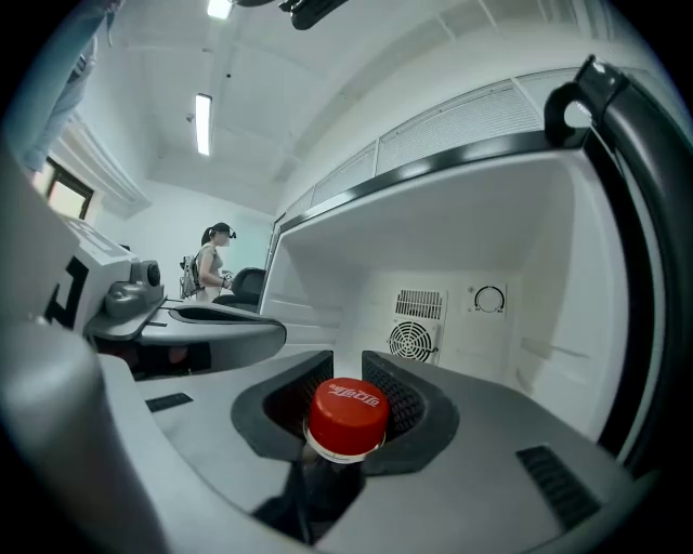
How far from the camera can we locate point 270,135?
6.908 ft

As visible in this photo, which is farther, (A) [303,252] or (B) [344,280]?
(B) [344,280]

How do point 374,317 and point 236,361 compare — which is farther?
point 374,317

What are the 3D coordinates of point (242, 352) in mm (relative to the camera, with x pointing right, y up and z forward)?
(-68, -51, 88)

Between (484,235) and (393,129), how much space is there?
1422 millimetres

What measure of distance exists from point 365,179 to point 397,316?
1216mm

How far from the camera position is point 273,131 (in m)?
2.021

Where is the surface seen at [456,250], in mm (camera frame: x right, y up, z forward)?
(138, 29, 187)

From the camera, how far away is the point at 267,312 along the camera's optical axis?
0.270 metres

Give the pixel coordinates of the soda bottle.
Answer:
(326, 488)

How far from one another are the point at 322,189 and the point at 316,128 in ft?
4.242

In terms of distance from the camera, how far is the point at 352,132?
148.5 cm

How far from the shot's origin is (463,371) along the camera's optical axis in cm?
20.1

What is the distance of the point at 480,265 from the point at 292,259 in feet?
1.033

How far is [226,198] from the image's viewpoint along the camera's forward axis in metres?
2.839

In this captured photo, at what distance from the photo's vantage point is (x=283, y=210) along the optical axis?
114.80 inches

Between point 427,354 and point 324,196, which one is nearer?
point 427,354

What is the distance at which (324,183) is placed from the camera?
1.749 meters
